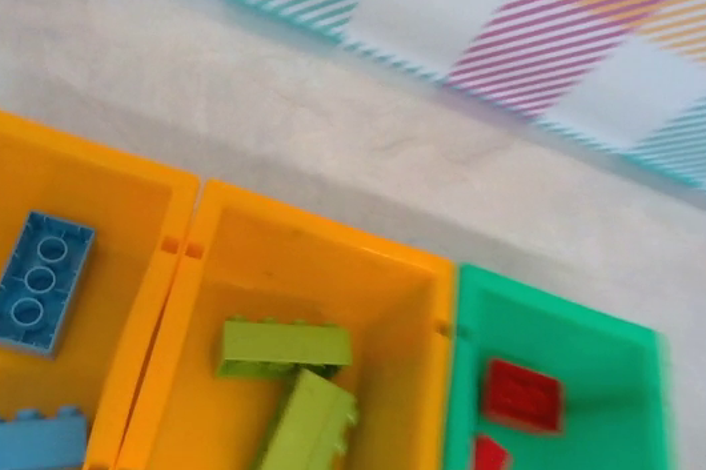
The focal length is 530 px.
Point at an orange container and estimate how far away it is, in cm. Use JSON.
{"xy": [260, 258], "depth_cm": 24.9}
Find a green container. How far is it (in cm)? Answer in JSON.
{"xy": [609, 461], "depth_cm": 26.4}
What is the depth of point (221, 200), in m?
0.216
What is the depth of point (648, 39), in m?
0.350
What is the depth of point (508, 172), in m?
0.381
